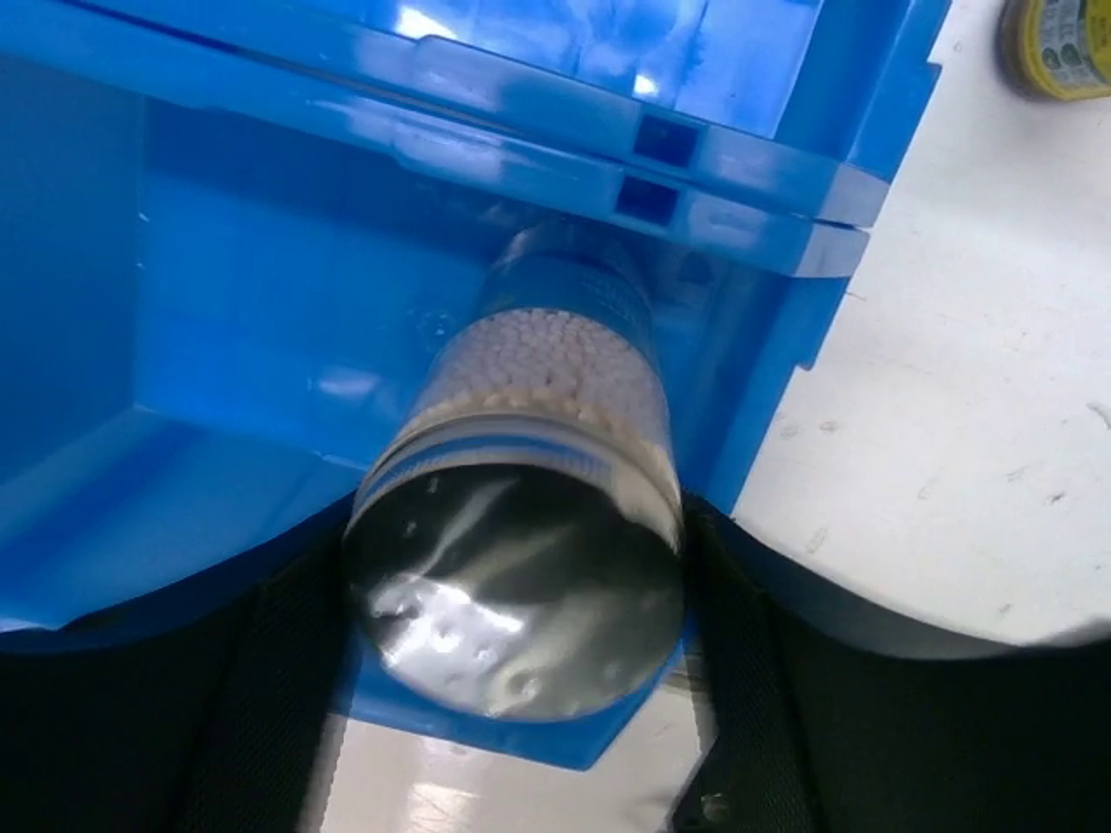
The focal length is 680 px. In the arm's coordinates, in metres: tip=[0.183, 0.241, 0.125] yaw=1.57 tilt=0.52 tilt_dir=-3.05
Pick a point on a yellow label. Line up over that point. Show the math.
Yellow label: at (1066, 33)
Spot straight below the gripper: (527, 502)
Offset right in the image ≈ 0.138 m
Offset up in the image ≈ 0.103 m
Image right, in the arm's axes = (cos(yaw), sin(yaw)) = (cos(1.57), sin(1.57)) = (0.001, 1.000)
Image up, in the arm's axes = (-sin(yaw), cos(yaw)) = (-1.000, 0.001)
Move = offset right · image right + offset up · image up = 0.138 · (0.001, 1.000) + 0.103 · (-1.000, 0.001) = (-0.103, 0.138) m
Target = tip + move = (0.183, 0.241) + (-0.103, 0.138) = (0.080, 0.379) m
Length of the move = √((-0.103)² + 0.138²) = 0.172 m
Lined up to begin with (within 0.02 m)? 0.172 ≥ 0.02, so no
